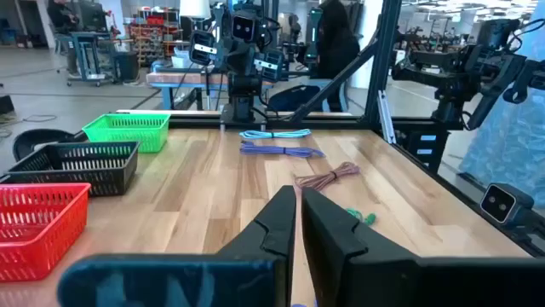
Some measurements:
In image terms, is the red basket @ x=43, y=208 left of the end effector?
Yes
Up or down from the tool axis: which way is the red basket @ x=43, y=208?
Down
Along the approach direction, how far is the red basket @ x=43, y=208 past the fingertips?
Roughly 204 millimetres
